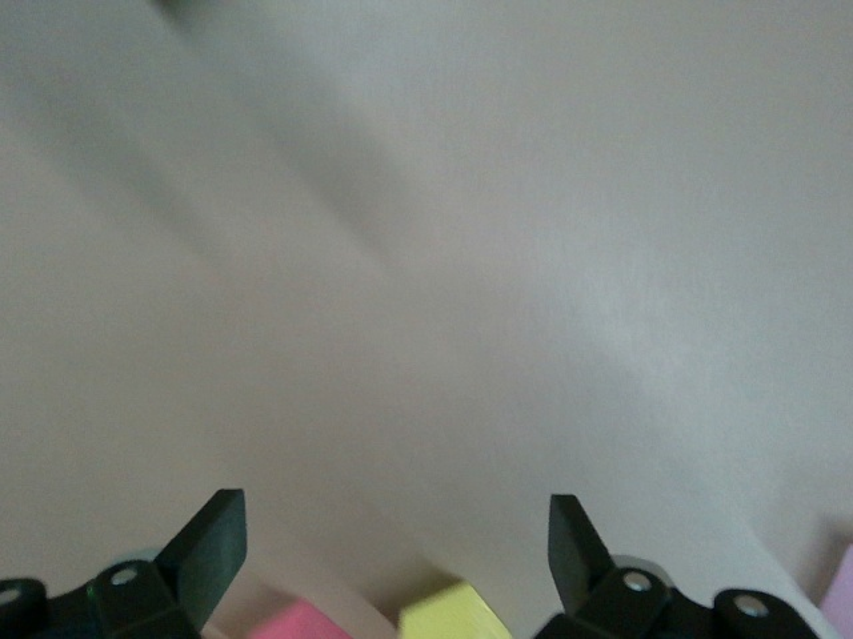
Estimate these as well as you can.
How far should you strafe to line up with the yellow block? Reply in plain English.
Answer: About 2.7 centimeters to the right, I think.
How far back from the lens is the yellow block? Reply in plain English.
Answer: It's 35.6 centimeters away.
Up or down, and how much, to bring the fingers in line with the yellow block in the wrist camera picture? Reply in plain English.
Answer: Shift 15.4 centimeters down to line up.
